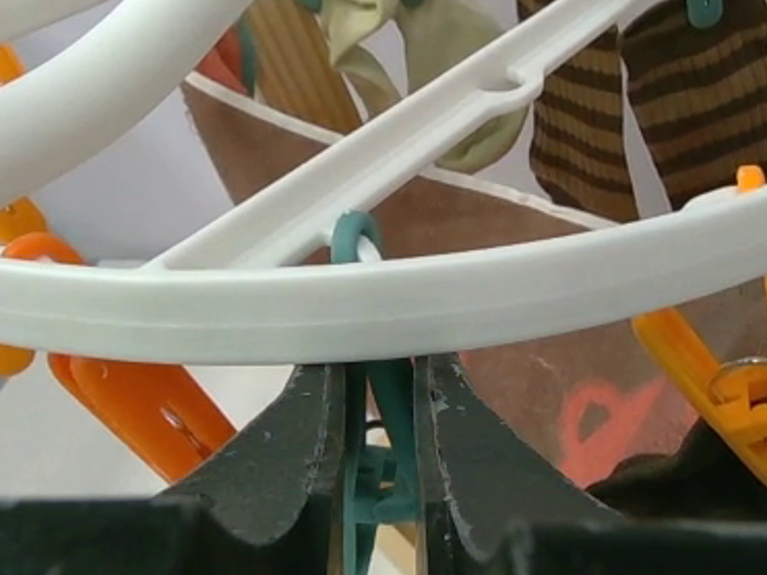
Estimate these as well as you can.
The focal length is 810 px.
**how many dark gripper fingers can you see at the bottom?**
two

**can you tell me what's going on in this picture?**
a close-up of a gripper at a white plastic hanging rack with colorful pegs, with striped and plain fabric items hanging behind it.

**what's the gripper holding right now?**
a teal plastic peg

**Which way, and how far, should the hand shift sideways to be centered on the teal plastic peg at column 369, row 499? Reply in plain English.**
The off-center distance of the teal plastic peg at column 369, row 499 from the gripper centerline is 0.003 meters to the left.

